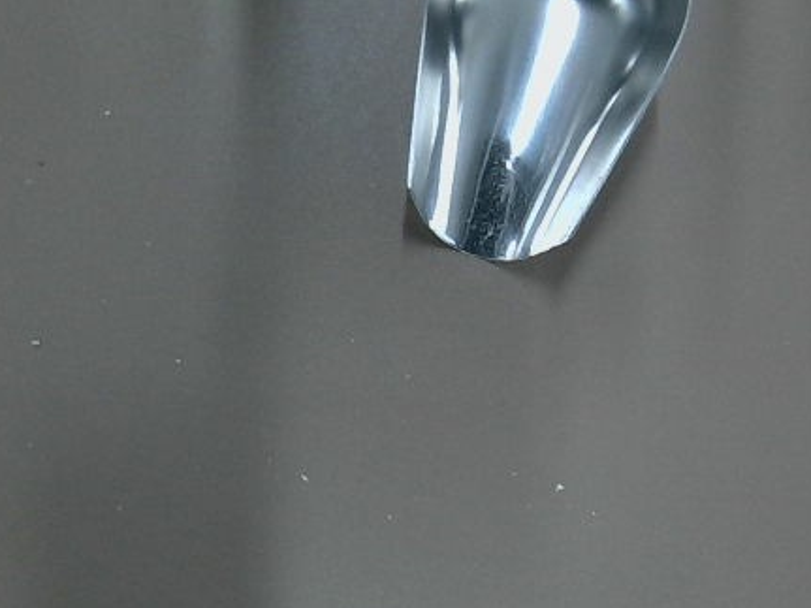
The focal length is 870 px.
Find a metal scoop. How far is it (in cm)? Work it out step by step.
Position in the image: (552, 32)
Edge pixels: (417, 81), (648, 105)
Apparent span = sqrt((648 - 417)^2 + (105 - 81)^2) = 232 px
Real span: about 9.0 cm
Distance = focal length * real span / apparent span = 870 * 9.0 / 232 = 33.8 cm
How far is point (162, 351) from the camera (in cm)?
34.8
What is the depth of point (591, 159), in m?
0.342
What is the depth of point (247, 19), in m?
0.357
